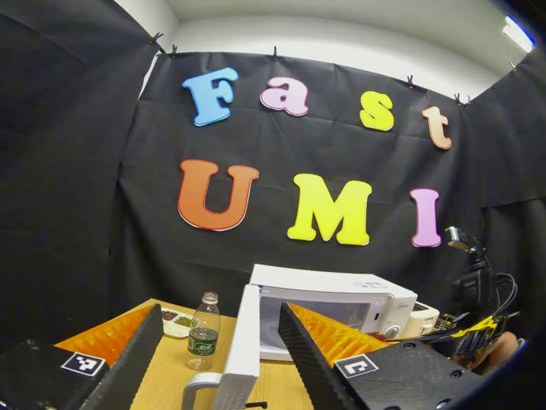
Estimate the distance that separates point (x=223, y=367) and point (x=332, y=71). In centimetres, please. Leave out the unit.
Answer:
139.9
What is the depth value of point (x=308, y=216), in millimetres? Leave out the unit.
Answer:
924
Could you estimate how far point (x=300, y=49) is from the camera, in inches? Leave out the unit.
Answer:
45.4
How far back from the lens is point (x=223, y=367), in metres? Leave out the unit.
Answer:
0.418
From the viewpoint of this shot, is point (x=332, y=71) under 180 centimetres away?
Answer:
yes
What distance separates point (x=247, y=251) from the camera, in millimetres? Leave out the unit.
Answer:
871
